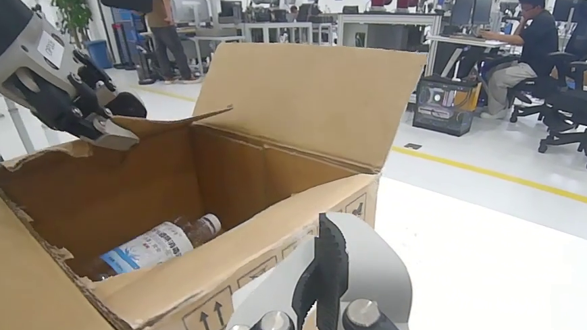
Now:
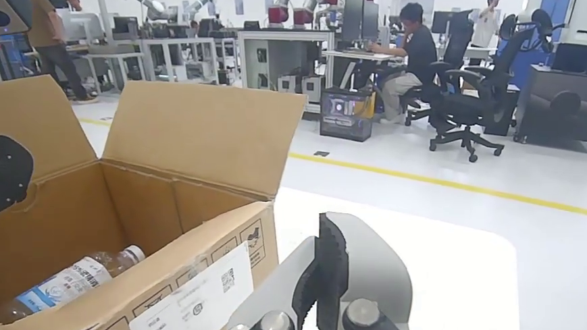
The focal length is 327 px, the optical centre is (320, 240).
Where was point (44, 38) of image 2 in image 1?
[157, 19]
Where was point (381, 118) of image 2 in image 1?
[483, 112]
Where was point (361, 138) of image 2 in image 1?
[458, 132]
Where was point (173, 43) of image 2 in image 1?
[273, 27]
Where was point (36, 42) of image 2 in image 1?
[151, 22]
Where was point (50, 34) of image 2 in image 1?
[162, 15]
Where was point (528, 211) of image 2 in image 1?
out of view
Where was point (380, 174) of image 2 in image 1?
[477, 174]
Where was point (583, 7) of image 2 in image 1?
out of view
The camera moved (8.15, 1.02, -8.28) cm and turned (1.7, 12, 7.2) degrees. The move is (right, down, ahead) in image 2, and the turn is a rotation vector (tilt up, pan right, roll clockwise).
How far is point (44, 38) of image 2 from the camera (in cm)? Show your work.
Same point in image 1: (157, 19)
Lens distortion: too large to triangulate
Depth ≈ 387.4 cm
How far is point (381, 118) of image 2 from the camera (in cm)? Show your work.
Same point in image 1: (483, 112)
Lens distortion: small
Corrected for the turn = (483, 112) rotated by (-1.7, -12, -7.2) degrees = (389, 118)
Parallax in x = 389 - 381 = 8 px, too small to triangulate
Depth ≈ 348.1 cm
